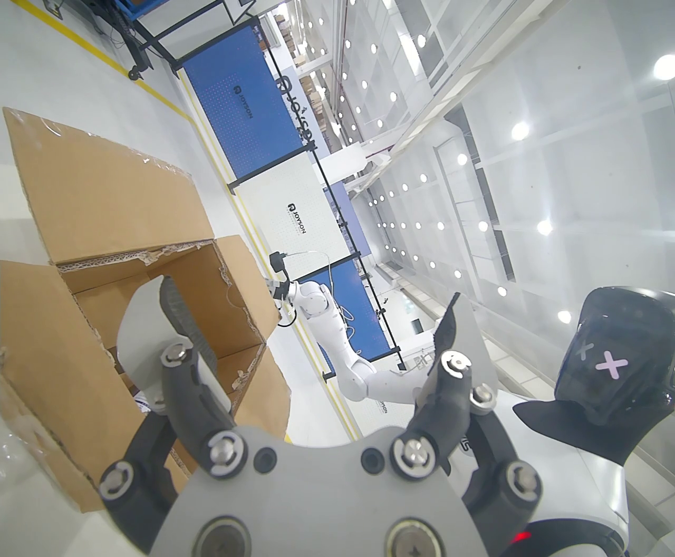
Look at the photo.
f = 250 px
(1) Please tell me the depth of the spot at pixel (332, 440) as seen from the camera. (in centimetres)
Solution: I'd say 298.7 cm.
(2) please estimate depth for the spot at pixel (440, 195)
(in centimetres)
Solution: Roughly 592.1 cm from the viewpoint.
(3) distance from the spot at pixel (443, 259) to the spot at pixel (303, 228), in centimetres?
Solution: Somewhere around 502.7 cm.
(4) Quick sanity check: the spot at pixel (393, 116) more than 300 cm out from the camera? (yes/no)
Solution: yes
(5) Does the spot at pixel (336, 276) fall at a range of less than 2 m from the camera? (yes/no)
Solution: no
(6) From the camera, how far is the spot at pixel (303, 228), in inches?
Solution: It's 125.0 in away.
